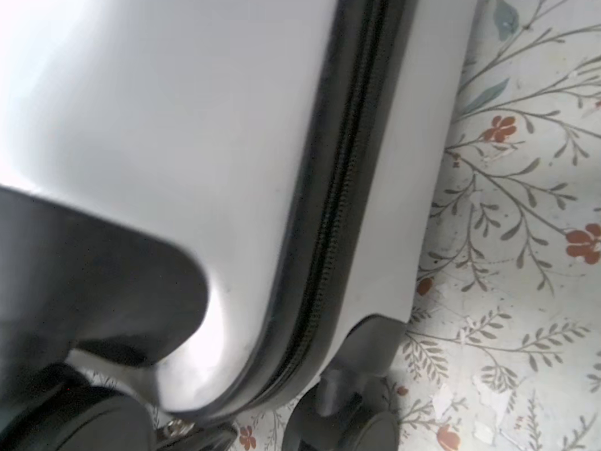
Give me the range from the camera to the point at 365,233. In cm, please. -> 16.3 centimetres
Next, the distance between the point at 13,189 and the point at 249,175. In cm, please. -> 5.8 centimetres
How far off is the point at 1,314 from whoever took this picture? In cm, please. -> 8.1 centimetres
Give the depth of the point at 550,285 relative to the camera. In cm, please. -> 20.3 centimetres
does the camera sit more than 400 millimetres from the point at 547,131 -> no
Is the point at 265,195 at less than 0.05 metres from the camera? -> no
